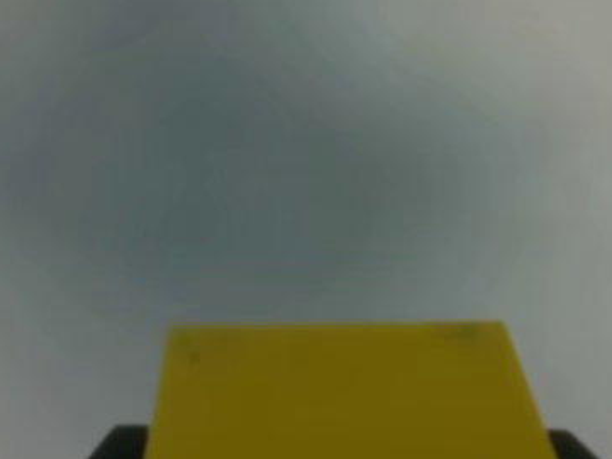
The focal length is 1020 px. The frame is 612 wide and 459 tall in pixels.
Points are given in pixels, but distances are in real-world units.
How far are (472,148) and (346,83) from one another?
2.5 centimetres

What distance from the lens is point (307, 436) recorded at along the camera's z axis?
0.341 ft

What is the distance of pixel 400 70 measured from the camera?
0.594ft

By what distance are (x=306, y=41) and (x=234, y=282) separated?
4.6 centimetres

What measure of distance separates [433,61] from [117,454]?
9.8 cm

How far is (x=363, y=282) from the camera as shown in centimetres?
19.1

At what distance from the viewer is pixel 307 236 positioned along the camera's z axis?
19.0cm

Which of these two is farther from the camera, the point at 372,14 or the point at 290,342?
the point at 372,14

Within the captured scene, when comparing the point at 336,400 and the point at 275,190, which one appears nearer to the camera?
the point at 336,400

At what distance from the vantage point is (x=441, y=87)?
0.181 meters

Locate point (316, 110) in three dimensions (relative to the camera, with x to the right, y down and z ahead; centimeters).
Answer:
(0.2, -2.1, 18.3)

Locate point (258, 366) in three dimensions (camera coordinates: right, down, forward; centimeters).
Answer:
(-0.5, 1.5, 11.2)

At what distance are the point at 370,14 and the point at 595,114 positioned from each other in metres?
0.044

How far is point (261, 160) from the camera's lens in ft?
0.611

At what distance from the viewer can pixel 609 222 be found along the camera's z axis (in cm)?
18.6

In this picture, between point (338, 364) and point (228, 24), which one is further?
point (228, 24)

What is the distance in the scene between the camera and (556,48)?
0.179m

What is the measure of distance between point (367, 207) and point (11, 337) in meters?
0.071

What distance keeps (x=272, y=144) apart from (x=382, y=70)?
0.078 ft

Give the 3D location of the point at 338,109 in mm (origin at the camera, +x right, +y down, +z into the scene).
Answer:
(6, -22, 183)

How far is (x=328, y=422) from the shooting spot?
0.345 feet
